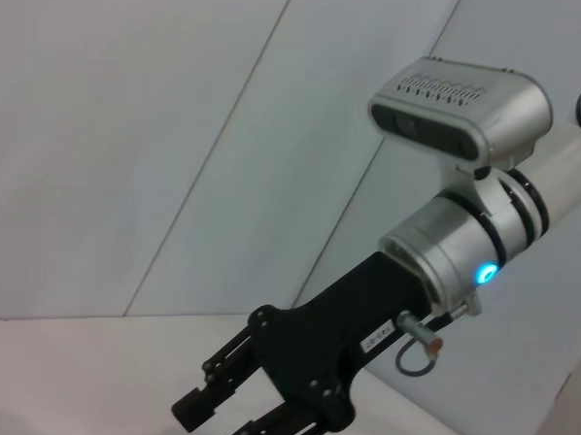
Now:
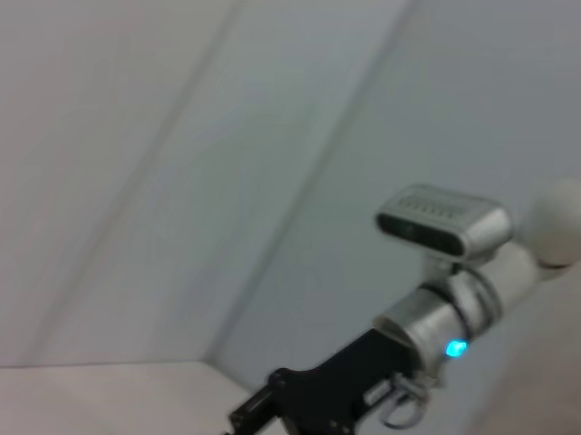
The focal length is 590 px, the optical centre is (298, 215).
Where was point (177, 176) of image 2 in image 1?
[252, 132]
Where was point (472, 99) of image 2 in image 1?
[558, 45]
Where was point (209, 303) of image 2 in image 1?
[281, 259]
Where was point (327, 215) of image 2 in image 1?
[399, 170]
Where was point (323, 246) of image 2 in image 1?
[394, 202]
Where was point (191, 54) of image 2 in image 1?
[268, 5]
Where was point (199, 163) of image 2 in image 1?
[274, 119]
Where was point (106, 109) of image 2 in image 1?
[186, 64]
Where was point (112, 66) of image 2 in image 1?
[192, 20]
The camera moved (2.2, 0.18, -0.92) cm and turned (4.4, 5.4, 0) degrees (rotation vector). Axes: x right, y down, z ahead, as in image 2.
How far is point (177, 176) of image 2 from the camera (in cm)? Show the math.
Match in image 1: (252, 132)
Lens distortion: small
Without the rotation = (252, 132) rotated by (-4.4, -5.4, 0) degrees = (196, 177)
Parallax in x = 196 - 177 = 19 px
Pixels from centre = 196 - 298 = -102 px
Depth = (focal length × move right - pixels from centre × move ahead) / parallax = (590 × 2.2 - (-102) × (-0.92)) / 19 = (1298 - 93.84) / 19 = 1204.16 / 19 = 63.4 cm
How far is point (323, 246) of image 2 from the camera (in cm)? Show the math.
Match in image 1: (394, 202)
Lens distortion: small
Without the rotation = (394, 202) rotated by (-4.4, -5.4, 0) degrees = (338, 247)
Parallax in x = 338 - 323 = 15 px
Pixels from centre = 338 - 298 = 40 px
Depth = (focal length × move right - pixels from centre × move ahead) / parallax = (590 × 2.2 - 40 × (-0.92)) / 15 = (1298 - (-36.8)) / 15 = 1334.8 / 15 = 89.0 cm
